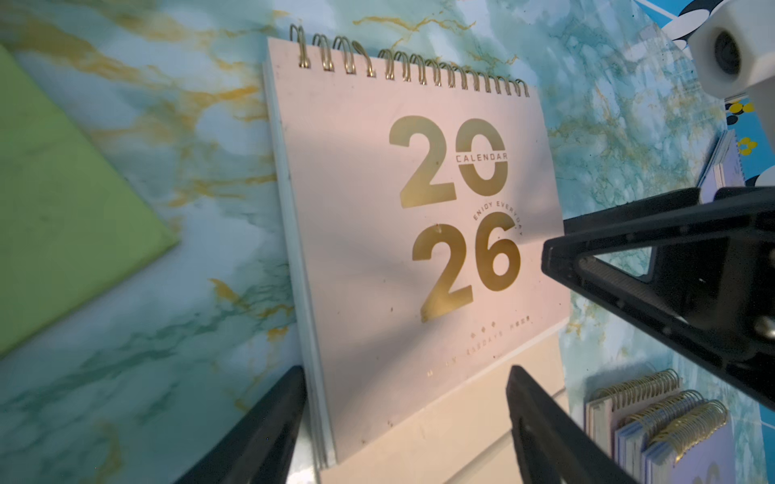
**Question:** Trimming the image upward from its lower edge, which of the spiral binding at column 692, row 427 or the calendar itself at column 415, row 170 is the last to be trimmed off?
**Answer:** The calendar itself.

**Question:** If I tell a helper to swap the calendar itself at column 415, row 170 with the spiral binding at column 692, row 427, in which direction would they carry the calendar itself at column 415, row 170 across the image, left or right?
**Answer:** Right.

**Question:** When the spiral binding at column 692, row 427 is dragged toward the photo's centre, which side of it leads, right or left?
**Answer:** Left.

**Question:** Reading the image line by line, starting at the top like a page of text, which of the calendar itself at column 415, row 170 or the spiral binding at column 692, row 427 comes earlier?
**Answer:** The calendar itself.

